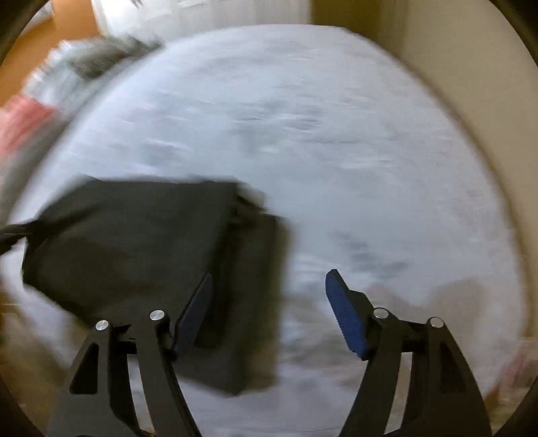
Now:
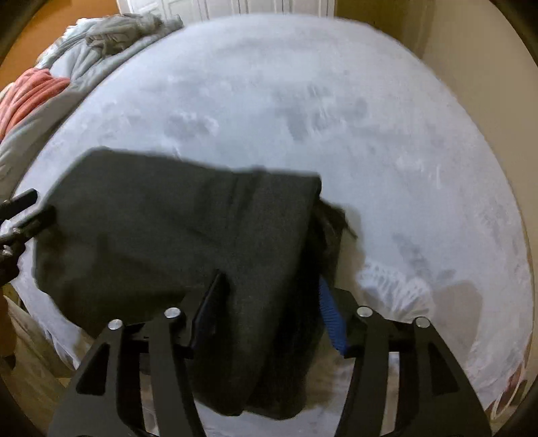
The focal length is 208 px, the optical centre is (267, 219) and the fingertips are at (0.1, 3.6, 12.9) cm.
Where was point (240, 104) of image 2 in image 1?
[205, 125]
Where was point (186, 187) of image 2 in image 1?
[149, 202]
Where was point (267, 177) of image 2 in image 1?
[209, 186]
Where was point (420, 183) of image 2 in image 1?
[369, 181]
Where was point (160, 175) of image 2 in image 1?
[130, 193]
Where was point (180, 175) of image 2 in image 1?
[145, 191]
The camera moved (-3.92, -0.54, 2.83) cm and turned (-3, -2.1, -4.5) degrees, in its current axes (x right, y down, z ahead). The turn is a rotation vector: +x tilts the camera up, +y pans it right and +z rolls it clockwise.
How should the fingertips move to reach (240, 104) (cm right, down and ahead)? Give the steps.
Same point in image 1: (205, 125)
Lens distortion: too large to triangulate
Depth ≈ 25.5 cm
Right of the camera ≈ -3.8 cm
Down from the camera ≈ -16.0 cm
Offset = (right, down, depth) - fingertips = (-3.8, -16.0, 25.5) - (0.1, 3.6, 12.9) = (-3.9, -19.6, 12.6) cm
Would closing now pinch that exact spot? no
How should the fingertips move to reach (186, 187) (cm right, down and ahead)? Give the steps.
Same point in image 1: (149, 202)
Lens distortion: too large to triangulate
Depth ≈ 14.7 cm
Right of the camera ≈ -6.1 cm
Down from the camera ≈ -2.4 cm
Offset = (right, down, depth) - fingertips = (-6.1, -2.4, 14.7) - (0.1, 3.6, 12.9) = (-6.2, -6.0, 1.8) cm
Would closing now pinch that exact spot? no
